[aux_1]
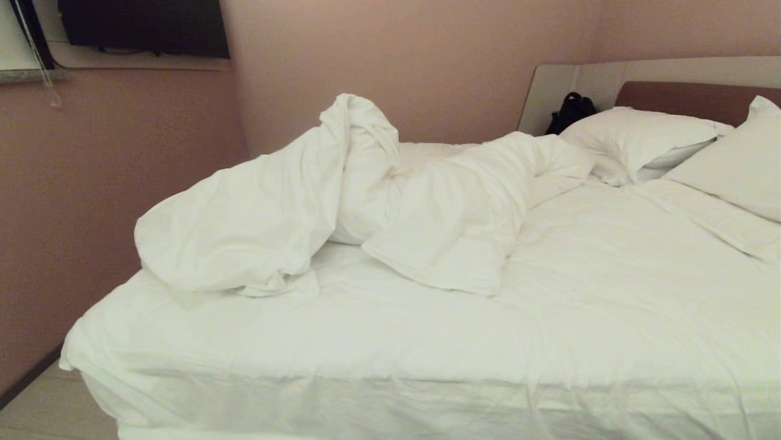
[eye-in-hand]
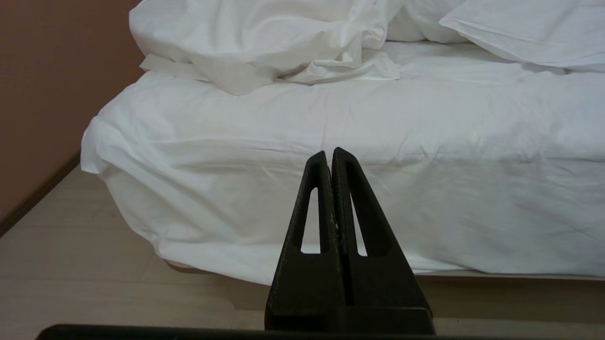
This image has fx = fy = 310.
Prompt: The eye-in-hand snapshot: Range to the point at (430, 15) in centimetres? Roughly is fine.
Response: Approximately 60 centimetres

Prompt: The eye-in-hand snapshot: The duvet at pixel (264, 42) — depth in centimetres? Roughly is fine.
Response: Approximately 48 centimetres

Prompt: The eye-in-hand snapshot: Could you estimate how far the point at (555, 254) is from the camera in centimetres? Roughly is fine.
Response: Approximately 47 centimetres

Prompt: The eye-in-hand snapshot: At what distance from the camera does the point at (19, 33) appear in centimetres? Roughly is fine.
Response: Approximately 112 centimetres

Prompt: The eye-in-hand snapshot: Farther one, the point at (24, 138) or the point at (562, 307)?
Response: The point at (24, 138)

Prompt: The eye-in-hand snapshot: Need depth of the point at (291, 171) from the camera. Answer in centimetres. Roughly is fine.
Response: Approximately 46 centimetres

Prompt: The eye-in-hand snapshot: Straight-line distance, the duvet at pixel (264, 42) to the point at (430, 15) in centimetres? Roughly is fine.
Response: Approximately 35 centimetres

